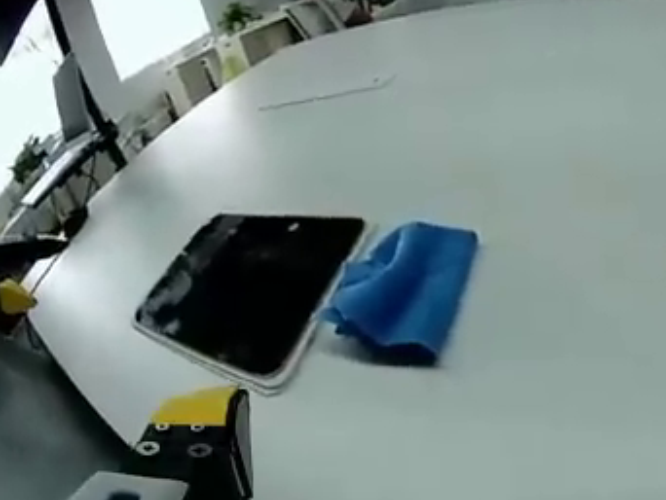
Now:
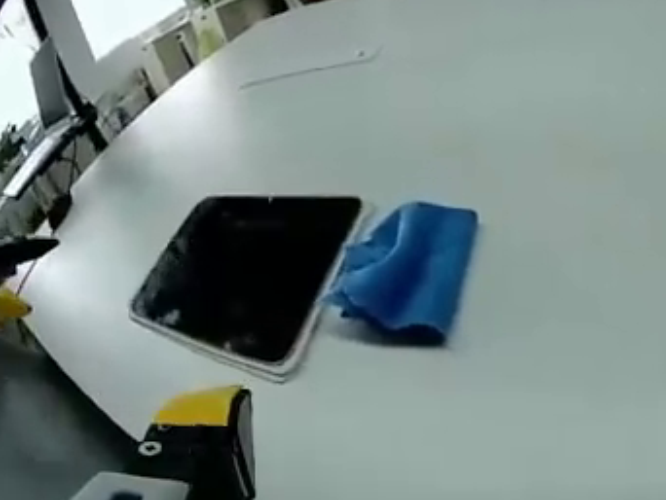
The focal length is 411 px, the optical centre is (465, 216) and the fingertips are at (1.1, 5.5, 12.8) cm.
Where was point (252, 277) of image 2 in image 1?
[253, 291]
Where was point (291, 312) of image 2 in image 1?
[287, 325]
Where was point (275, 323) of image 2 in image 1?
[271, 336]
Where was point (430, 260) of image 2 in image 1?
[426, 280]
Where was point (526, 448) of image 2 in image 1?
[517, 472]
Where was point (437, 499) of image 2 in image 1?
out of view
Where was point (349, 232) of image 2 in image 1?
[351, 251]
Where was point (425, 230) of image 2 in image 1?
[423, 250]
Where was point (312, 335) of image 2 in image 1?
[306, 350]
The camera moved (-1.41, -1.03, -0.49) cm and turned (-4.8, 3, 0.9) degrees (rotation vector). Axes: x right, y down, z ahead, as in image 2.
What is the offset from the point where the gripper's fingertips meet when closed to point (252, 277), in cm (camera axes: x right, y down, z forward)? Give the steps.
Match in image 1: (253, 291)
Lens distortion: noticeable, but triangulation still works here
With the camera's turn undone = (253, 291) rotated by (4.8, -3, -0.9) degrees = (229, 261)
Shift in x = 229 − 252 = -23 px
Pixels from centre = 229 − 465 = -236 px
Depth = (focal length × move right − pixels from centre × move ahead) ÷ shift = (411 × (-1.41) − (-236) × (-0.49)) ÷ (-23) = (-579.51 − 115.64) ÷ (-23) = -695.15 ÷ (-23) = 30.2 cm
Right of the camera ≈ -17.4 cm
Down from the camera ≈ 5.0 cm
Offset = (right, down, depth) − fingertips = (-17.4, 5.0, 30.2) − (1.1, 5.5, 12.8) = (-18.5, -0.5, 17.4) cm
Between the fingers? no
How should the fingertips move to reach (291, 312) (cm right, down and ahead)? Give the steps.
Match in image 1: (287, 325)
Lens distortion: noticeable, but triangulation still works here
With the camera's turn undone = (287, 325) rotated by (4.8, -3, -0.9) degrees = (266, 294)
Shift in x = 266 − 291 = -25 px
Pixels from centre = 266 − 465 = -199 px
Depth = (focal length × move right − pixels from centre × move ahead) ÷ shift = (411 × (-1.41) − (-199) × (-0.49)) ÷ (-25) = (-579.51 − 97.51) ÷ (-25) = -677.02 ÷ (-25) = 27.1 cm
Right of the camera ≈ -12.5 cm
Down from the camera ≈ 6.9 cm
Offset = (right, down, depth) − fingertips = (-12.5, 6.9, 27.1) − (1.1, 5.5, 12.8) = (-13.6, 1.4, 14.3) cm
Between the fingers? no
